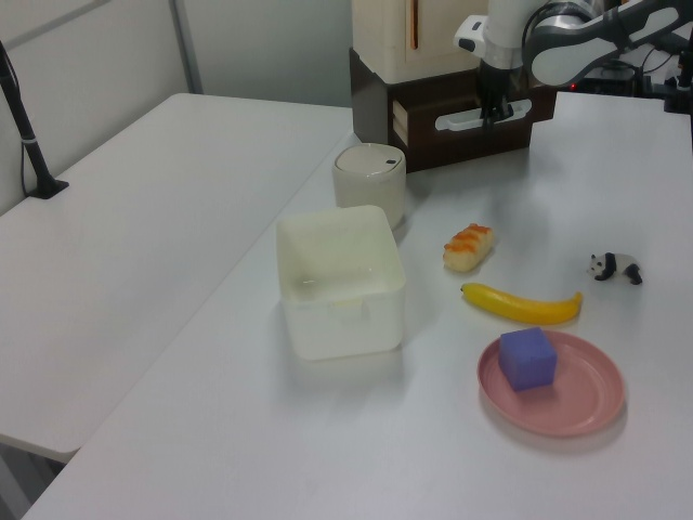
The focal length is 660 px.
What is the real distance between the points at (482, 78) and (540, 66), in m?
0.201
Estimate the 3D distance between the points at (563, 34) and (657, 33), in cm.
12.5
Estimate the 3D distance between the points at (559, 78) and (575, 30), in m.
0.071
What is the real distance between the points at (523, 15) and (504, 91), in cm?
17.2
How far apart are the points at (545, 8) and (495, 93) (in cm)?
20.2
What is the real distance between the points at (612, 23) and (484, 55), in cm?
25.2
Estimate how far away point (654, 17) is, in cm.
89.1
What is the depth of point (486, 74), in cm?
116.4
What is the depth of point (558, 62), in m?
0.973
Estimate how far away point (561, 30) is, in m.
0.964
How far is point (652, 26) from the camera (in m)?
0.901
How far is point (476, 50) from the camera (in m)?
1.134
